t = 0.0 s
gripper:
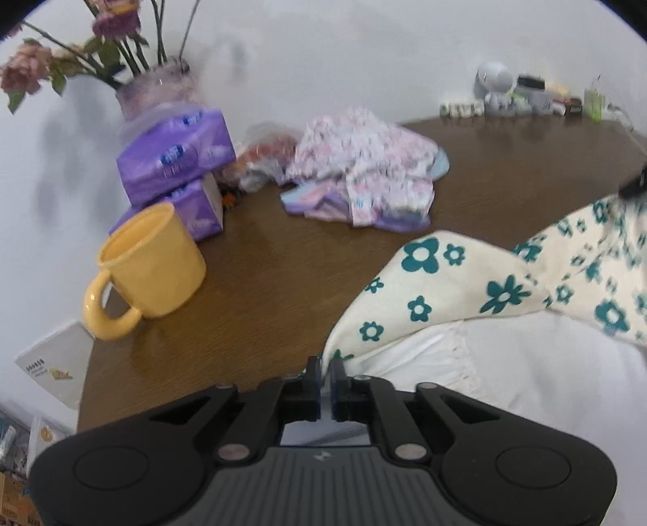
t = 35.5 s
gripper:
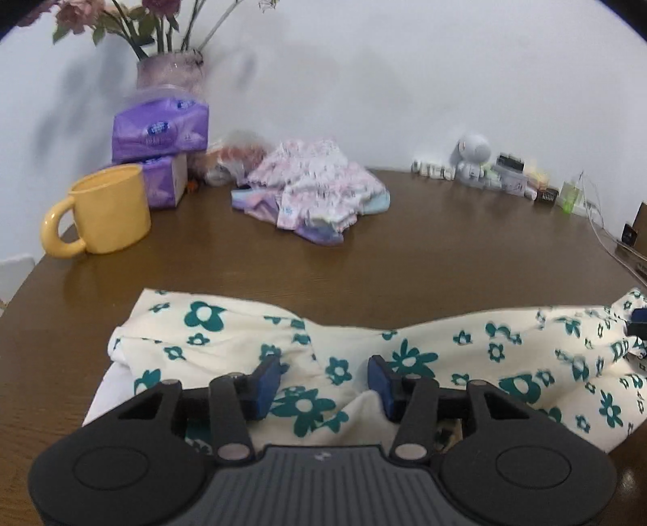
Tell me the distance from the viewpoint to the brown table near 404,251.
319 mm.

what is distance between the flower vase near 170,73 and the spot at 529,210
787 mm.

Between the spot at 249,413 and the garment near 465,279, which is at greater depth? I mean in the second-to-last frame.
The garment near 465,279.

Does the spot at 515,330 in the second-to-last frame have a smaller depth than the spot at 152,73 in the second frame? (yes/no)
Yes.

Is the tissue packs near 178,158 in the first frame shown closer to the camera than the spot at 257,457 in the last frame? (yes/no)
No.

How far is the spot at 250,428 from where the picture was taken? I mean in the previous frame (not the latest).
70 mm.

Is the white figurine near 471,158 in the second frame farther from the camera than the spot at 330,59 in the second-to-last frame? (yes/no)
Yes.

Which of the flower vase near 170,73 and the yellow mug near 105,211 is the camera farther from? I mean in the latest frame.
The flower vase.

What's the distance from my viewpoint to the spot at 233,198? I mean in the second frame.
373 mm.

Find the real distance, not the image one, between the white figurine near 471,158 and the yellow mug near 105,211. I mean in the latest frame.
750 mm.

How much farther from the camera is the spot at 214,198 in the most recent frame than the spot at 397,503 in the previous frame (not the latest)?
362 mm.

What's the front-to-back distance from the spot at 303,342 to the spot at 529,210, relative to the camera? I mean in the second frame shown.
401 mm.

